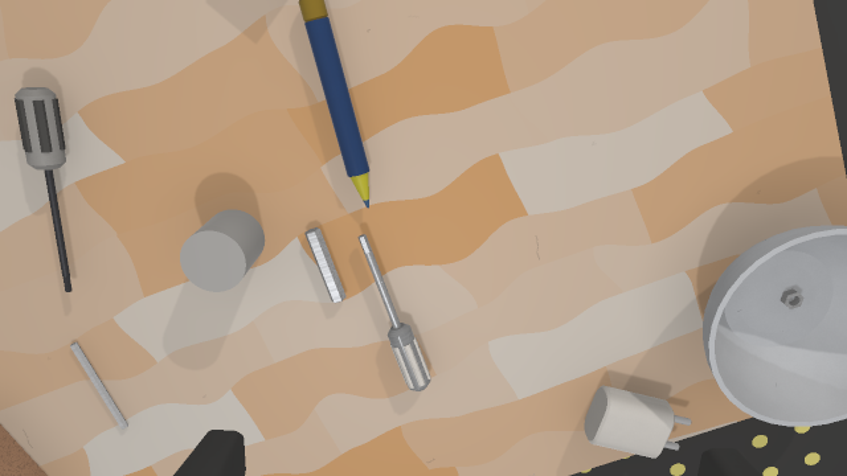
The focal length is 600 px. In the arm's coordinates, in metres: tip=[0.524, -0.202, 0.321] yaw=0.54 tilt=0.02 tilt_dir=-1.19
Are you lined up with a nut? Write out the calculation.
Nut: pixel (794, 302)
Going straight down, the gripper lands at: (442, 157)
Error right in the picture: about 0.208 m
Error up in the picture: about -0.075 m
Picture right, in the arm's axes = (cos(yaw), sin(yaw)) = (cos(0.54), sin(0.54)) = (0.858, 0.514)
Picture up, in the arm's axes = (-sin(yaw), cos(yaw)) = (-0.514, 0.858)
Move = error right * picture right + error up * picture up = 0.208 * (0.858, 0.514) + (-0.075) * (-0.514, 0.858) = (0.217, 0.043) m
Goal = tip + move = (0.524, -0.202) + (0.217, 0.043) = (0.741, -0.159) m
Length of the move = sqrt(0.217^2 + 0.043^2) = 0.221 m
Lined up (within 0.02 m)? 0.221 >= 0.02, so no
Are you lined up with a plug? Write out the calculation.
Plug: pixel (631, 422)
Going straight down, the gripper lands at: (442, 157)
Error right in the picture: about 0.119 m
Error up in the picture: about -0.149 m
Picture right, in the arm's axes = (cos(yaw), sin(yaw)) = (cos(0.54), sin(0.54)) = (0.858, 0.514)
Picture up, in the arm's axes = (-sin(yaw), cos(yaw)) = (-0.514, 0.858)
Move = error right * picture right + error up * picture up = 0.119 * (0.858, 0.514) + (-0.149) * (-0.514, 0.858) = (0.179, -0.067) m
Goal = tip + move = (0.524, -0.202) + (0.179, -0.067) = (0.703, -0.269) m
Length of the move = sqrt(0.179^2 + (-0.067)^2) = 0.191 m
Lined up (within 0.02 m)? 0.191 >= 0.02, so no
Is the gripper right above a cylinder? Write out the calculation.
Cylinder: pixel (222, 250)
Going straight down, the gripper lands at: (442, 157)
Error right in the picture: about -0.111 m
Error up in the picture: about -0.044 m
Picture right, in the arm's axes = (cos(yaw), sin(yaw)) = (cos(0.54), sin(0.54)) = (0.858, 0.514)
Picture up, in the arm's axes = (-sin(yaw), cos(yaw)) = (-0.514, 0.858)
Move = error right * picture right + error up * picture up = -0.111 * (0.858, 0.514) + (-0.044) * (-0.514, 0.858) = (-0.073, -0.095) m
Goal = tip + move = (0.524, -0.202) + (-0.073, -0.095) = (0.451, -0.297) m
Length of the move = sqrt((-0.073)^2 + (-0.095)^2) = 0.120 m
Lined up (within 0.02 m)? 0.120 >= 0.02, so no
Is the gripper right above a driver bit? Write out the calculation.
Driver bit: pixel (324, 265)
Going straight down, the gripper lands at: (442, 157)
Error right in the picture: about -0.064 m
Error up in the picture: about -0.062 m
Picture right, in the arm's axes = (cos(yaw), sin(yaw)) = (cos(0.54), sin(0.54)) = (0.858, 0.514)
Picture up, in the arm's axes = (-sin(yaw), cos(yaw)) = (-0.514, 0.858)
Move = error right * picture right + error up * picture up = -0.064 * (0.858, 0.514) + (-0.062) * (-0.514, 0.858) = (-0.023, -0.086) m
Goal = tip + move = (0.524, -0.202) + (-0.023, -0.086) = (0.501, -0.288) m
Length of the move = sqrt((-0.023)^2 + (-0.086)^2) = 0.089 m
Lined up (within 0.02 m)? 0.089 >= 0.02, so no
